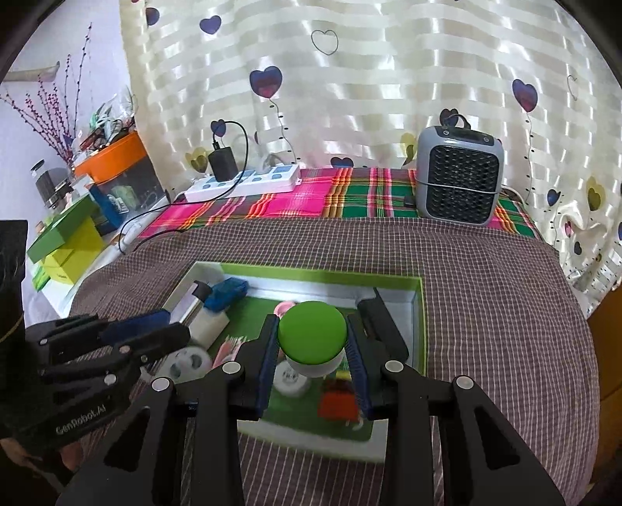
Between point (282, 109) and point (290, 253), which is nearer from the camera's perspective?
point (290, 253)

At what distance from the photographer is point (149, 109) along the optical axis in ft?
1.27

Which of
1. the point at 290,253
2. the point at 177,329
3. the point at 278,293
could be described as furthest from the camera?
the point at 290,253

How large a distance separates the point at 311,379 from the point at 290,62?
46.0cm

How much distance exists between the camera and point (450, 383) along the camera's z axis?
66mm

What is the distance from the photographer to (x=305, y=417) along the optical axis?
0.491 feet

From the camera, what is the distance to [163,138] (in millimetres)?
452

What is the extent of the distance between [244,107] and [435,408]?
53.3 centimetres

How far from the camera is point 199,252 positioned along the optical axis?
1.053 ft

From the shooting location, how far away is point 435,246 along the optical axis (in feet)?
0.85

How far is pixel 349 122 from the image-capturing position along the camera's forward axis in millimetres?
385

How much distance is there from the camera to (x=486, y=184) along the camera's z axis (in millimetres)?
219

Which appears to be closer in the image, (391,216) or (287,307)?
(287,307)

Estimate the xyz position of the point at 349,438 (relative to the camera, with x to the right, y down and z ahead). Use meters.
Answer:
(0.028, 0.124, 0.132)

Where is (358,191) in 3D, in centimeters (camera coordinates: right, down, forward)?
(8.1, -11.6, 38.1)

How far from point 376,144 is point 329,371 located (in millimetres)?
420

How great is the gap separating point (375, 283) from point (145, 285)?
1.031 ft

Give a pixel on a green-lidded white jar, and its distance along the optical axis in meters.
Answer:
[312,336], 0.106 meters
